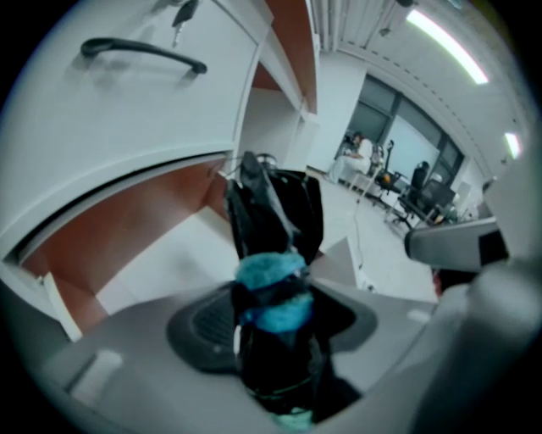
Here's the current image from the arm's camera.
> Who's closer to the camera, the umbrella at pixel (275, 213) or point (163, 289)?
The umbrella at pixel (275, 213) is closer to the camera.
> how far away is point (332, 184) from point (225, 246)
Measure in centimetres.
I'd say 231.3 cm.
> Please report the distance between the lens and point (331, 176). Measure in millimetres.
2180 mm from the camera.
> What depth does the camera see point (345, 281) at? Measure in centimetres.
Approximately 15.9 cm.
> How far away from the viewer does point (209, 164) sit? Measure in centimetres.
It's about 18.8 cm away.
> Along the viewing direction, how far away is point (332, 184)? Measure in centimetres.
Close to 212.8 cm.
